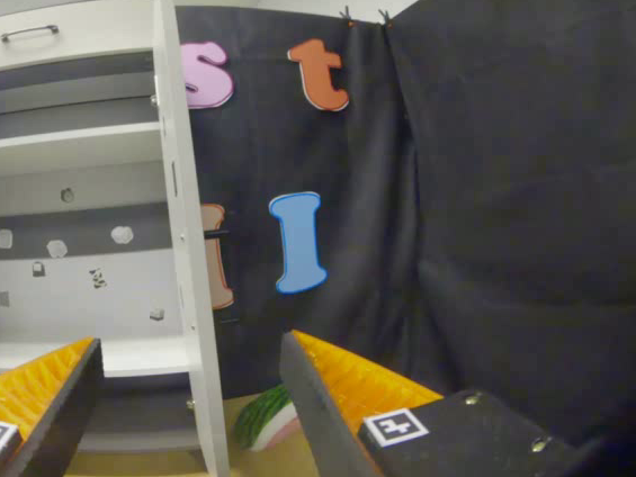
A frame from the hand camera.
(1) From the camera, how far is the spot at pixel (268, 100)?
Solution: 982 mm from the camera.
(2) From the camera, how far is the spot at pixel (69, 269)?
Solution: 690 mm from the camera.
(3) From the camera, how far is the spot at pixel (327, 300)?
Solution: 1103 mm from the camera.
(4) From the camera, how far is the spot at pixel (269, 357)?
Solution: 1038 mm from the camera.
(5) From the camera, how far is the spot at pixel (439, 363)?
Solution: 1184 mm from the camera.
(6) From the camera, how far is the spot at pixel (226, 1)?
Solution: 2213 mm from the camera.
